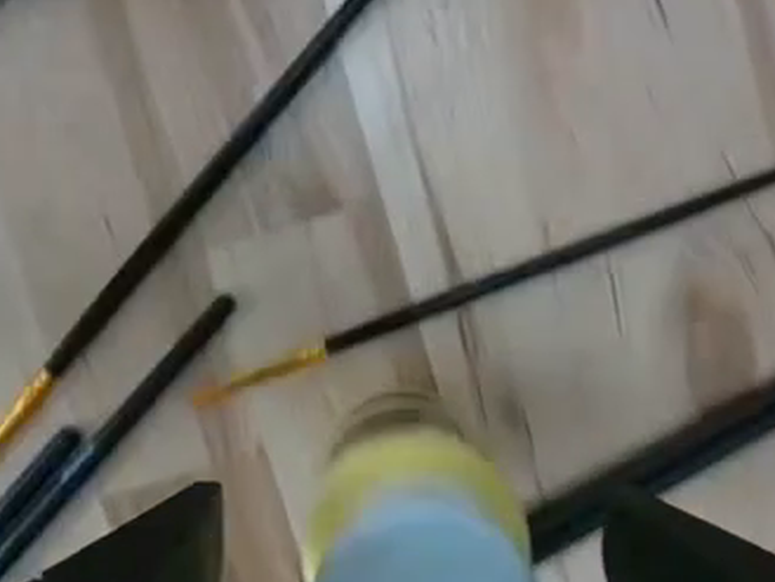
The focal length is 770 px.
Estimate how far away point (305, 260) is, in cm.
18.1
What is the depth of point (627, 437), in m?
0.183
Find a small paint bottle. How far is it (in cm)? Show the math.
Position in the image: (420, 545)
Edge pixels: (308, 575), (529, 545)
Size in the image = sqrt((529 - 308)^2 + (575 - 545)^2) = 223 px
True size ≈ 2.6 cm
Depth = focal length * true size / size in the image = 770 * 2.6 / 223 = 9.0 cm
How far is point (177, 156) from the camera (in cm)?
17.9
